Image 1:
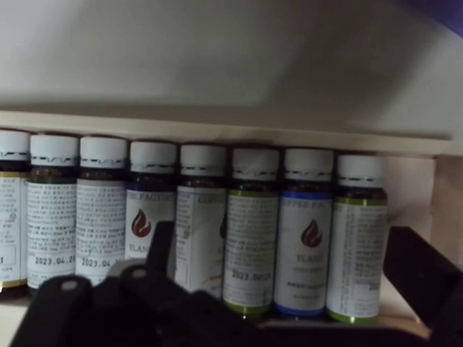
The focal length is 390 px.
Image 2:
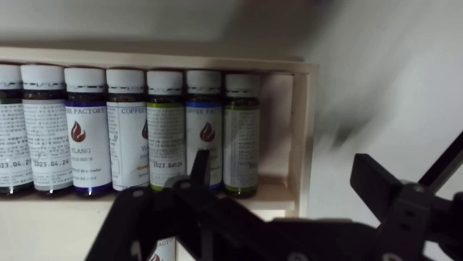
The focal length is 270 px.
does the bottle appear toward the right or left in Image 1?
right
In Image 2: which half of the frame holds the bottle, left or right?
left
